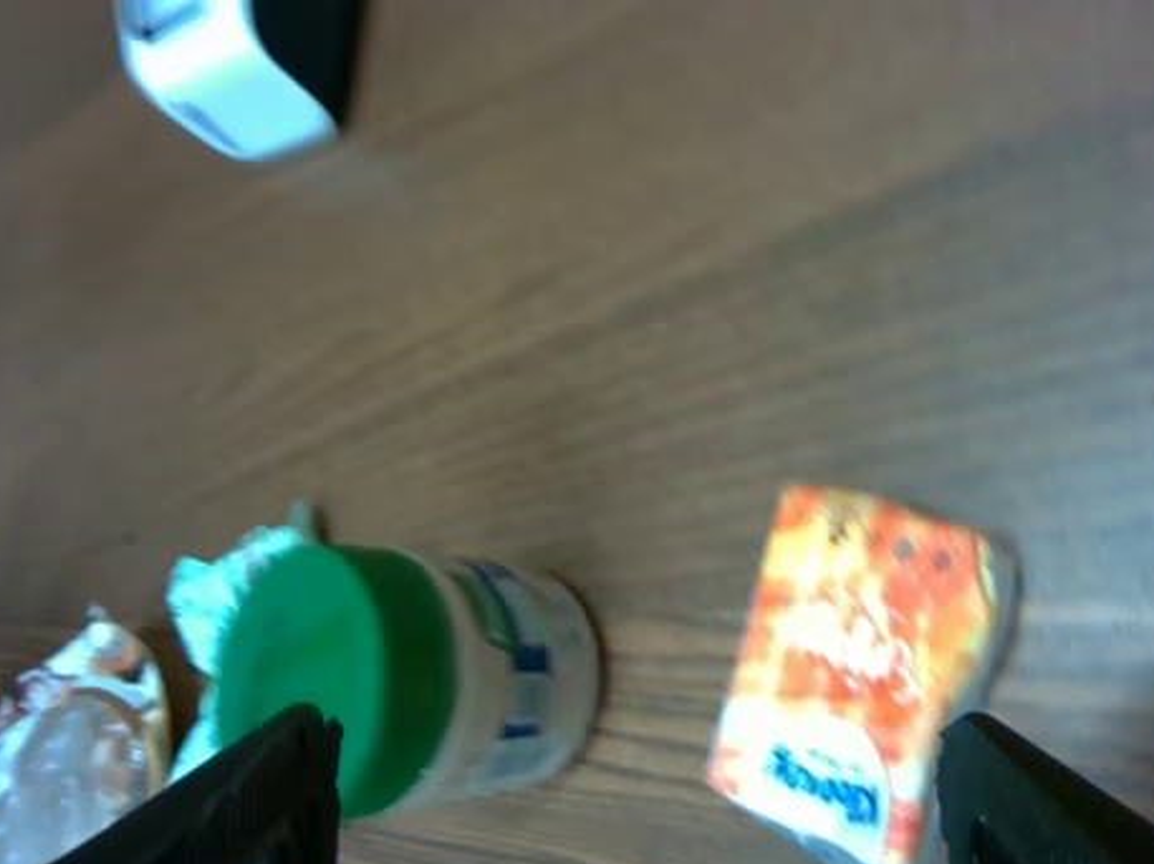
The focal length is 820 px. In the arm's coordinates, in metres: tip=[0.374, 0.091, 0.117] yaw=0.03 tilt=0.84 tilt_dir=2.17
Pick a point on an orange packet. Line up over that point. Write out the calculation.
Orange packet: pixel (854, 670)
Spot straight below the gripper: (890, 712)
Error right in the image ≈ -0.008 m
Error up in the image ≈ 0.008 m
Image right, in the arm's axes = (cos(yaw), sin(yaw)) = (cos(0.03), sin(0.03)) = (1.000, 0.030)
Image up, in the arm's axes = (-sin(yaw), cos(yaw)) = (-0.030, 1.000)
Move = error right · image right + error up · image up = -0.008 · (1.000, 0.030) + 0.008 · (-0.030, 1.000) = (-0.008, 0.008) m
Goal = tip + move = (0.374, 0.091) + (-0.008, 0.008) = (0.366, 0.099) m
Distance to move = √((-0.008)² + 0.008²) = 0.011 m
Already lined up (within 0.02 m)? 0.011 < 0.02, so yes
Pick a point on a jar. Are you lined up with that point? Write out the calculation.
Jar: pixel (405, 683)
Spot straight below the gripper: (890, 712)
Error right in the image ≈ -0.094 m
Error up in the image ≈ 0.005 m
Image right, in the arm's axes = (cos(yaw), sin(yaw)) = (cos(0.03), sin(0.03)) = (1.000, 0.030)
Image up, in the arm's axes = (-sin(yaw), cos(yaw)) = (-0.030, 1.000)
Move = error right · image right + error up · image up = -0.094 · (1.000, 0.030) + 0.005 · (-0.030, 1.000) = (-0.094, 0.002) m
Goal = tip + move = (0.374, 0.091) + (-0.094, 0.002) = (0.280, 0.093) m
Distance to move = √((-0.094)² + 0.002²) = 0.094 m
Lined up (within 0.02 m)? 0.094 ≥ 0.02, so no
